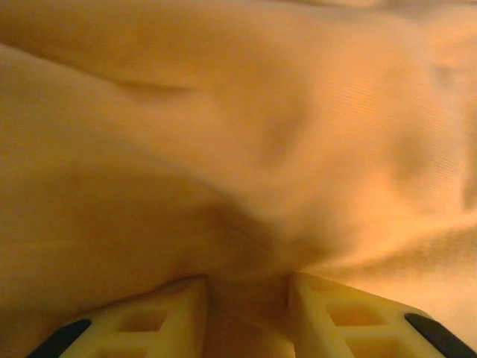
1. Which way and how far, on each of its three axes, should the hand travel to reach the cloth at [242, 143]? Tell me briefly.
It's 1 mm left, 43 mm up and 14 mm forward.
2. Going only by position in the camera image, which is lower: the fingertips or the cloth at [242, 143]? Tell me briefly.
In the camera image, the fingertips appear lower than the cloth at [242, 143].
